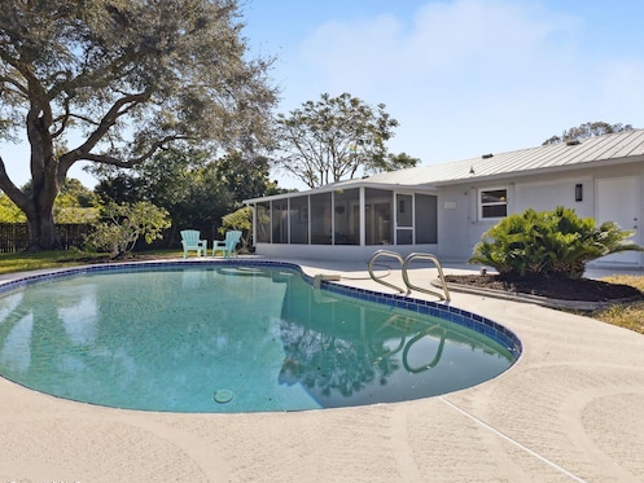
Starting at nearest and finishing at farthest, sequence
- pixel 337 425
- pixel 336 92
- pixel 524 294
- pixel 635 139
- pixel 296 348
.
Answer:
pixel 337 425 < pixel 296 348 < pixel 524 294 < pixel 635 139 < pixel 336 92

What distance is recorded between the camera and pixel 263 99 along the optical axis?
1786cm

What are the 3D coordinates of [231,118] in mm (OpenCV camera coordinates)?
(-3661, -4975, 17451)

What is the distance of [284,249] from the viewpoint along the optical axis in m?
15.8

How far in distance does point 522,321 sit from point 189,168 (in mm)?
21615

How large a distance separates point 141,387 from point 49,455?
157 centimetres

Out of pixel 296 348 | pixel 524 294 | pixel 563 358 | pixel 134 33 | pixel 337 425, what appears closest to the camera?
pixel 337 425

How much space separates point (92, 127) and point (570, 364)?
68.1 ft

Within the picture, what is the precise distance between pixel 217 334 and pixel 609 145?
10.4 metres

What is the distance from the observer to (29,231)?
689 inches

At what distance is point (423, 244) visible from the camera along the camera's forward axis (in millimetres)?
13491

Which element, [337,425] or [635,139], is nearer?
[337,425]

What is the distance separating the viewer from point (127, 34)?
13506mm

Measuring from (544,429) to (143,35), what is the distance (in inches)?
600

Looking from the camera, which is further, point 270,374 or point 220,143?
point 220,143

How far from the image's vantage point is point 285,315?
6.38m

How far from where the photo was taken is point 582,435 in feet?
7.06

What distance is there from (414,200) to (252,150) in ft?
27.9

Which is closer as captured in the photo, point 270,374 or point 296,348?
point 270,374

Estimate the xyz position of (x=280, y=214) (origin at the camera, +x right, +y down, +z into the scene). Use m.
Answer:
(-1.53, -1.01, 15.99)

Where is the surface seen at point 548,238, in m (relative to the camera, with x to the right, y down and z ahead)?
(3.33, -0.04, 6.37)

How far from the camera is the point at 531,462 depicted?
1893 millimetres

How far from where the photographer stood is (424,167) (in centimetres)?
1618
